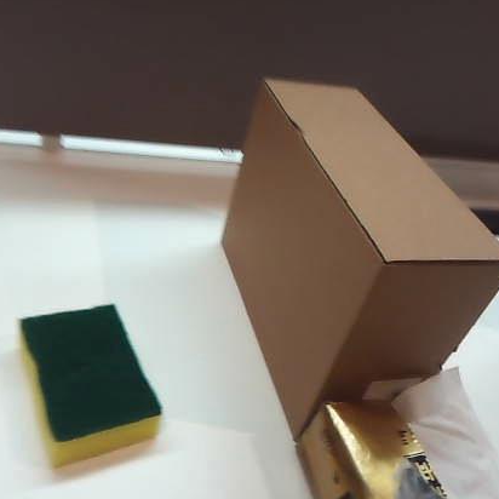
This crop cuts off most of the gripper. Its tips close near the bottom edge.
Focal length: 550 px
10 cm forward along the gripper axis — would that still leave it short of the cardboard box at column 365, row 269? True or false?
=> true
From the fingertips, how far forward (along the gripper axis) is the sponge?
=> 19.7 cm
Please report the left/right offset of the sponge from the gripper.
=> left: 8.0 cm
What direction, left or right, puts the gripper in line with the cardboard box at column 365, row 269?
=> right
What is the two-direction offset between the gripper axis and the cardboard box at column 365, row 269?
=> right: 8.0 cm / down: 7.1 cm
